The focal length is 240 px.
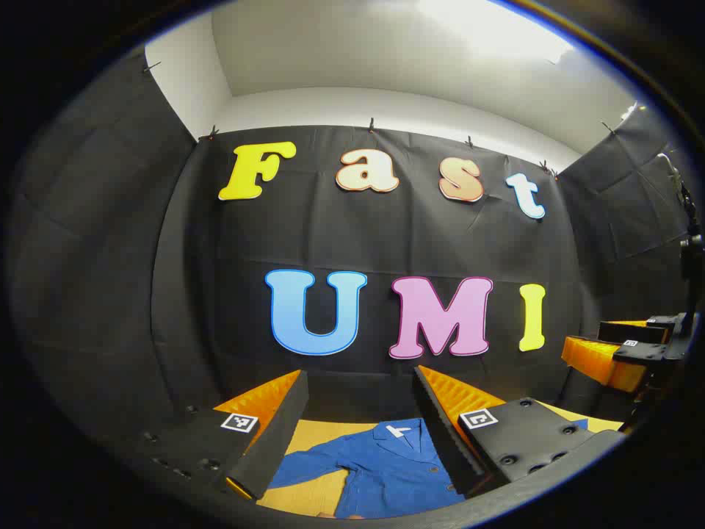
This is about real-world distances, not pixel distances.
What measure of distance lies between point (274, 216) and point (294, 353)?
552 millimetres

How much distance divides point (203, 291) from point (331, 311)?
48.4 centimetres

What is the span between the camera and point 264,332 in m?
0.734

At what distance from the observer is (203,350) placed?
0.689 meters

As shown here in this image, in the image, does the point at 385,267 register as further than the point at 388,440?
Yes

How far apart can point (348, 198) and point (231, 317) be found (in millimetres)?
644

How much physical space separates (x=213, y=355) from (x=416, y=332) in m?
0.753

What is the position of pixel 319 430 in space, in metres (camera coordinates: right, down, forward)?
(-0.115, 0.655, 0.618)

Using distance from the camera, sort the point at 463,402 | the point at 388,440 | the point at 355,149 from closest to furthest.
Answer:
the point at 463,402 < the point at 388,440 < the point at 355,149

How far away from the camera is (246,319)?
738 millimetres

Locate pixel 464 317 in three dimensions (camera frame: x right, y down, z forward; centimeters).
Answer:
(39.0, 20.9, 73.4)

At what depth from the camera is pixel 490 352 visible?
715 millimetres

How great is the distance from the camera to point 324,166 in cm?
84.4

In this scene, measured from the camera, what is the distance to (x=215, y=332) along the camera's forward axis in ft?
2.396

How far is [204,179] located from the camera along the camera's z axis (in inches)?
32.97

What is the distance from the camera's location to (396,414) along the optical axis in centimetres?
68.8

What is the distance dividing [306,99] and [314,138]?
2.199 ft

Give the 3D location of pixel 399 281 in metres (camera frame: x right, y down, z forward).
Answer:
(0.156, 0.062, 0.761)

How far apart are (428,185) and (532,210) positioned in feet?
1.755

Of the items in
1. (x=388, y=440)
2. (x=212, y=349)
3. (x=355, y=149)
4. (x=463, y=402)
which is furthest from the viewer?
(x=355, y=149)

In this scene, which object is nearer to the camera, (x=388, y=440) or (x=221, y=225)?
(x=388, y=440)

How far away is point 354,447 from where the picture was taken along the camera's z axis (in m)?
0.457
